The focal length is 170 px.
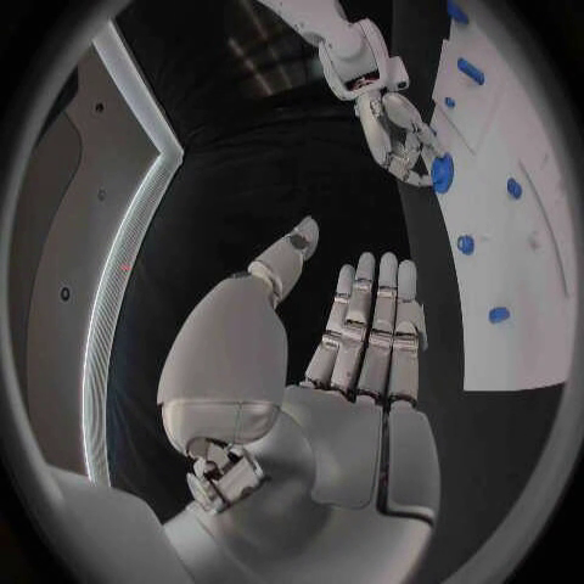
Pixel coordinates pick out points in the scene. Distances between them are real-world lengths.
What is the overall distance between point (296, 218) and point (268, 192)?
231 millimetres

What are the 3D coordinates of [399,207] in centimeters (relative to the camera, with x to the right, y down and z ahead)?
(47.4, -31.2, 64.0)

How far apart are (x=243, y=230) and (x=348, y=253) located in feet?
1.633

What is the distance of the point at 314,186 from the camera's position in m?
0.770

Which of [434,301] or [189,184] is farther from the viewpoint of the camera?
[189,184]

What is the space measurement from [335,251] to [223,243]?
0.537 metres

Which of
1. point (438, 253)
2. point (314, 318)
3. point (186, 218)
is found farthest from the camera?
point (186, 218)

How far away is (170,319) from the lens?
2.282ft

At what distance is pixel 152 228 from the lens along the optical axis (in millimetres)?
960

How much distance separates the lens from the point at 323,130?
912mm

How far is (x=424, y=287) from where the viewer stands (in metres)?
0.301

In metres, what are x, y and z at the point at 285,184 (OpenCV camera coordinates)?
(-0.061, -0.458, 0.812)

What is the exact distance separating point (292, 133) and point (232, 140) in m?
0.523

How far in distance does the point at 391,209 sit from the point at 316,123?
2.596ft

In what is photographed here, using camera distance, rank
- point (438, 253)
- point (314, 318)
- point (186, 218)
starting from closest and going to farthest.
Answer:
point (438, 253), point (314, 318), point (186, 218)

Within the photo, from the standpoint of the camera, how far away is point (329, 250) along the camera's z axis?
0.655 m

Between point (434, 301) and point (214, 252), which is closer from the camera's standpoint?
point (434, 301)

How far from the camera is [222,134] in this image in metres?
1.120

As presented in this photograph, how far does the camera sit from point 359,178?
2.410ft

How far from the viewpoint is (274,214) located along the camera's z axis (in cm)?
76.3

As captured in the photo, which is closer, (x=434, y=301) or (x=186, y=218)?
(x=434, y=301)

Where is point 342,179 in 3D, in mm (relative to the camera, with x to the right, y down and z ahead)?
(232, -458, 753)

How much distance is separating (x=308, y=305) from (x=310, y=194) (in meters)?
0.453
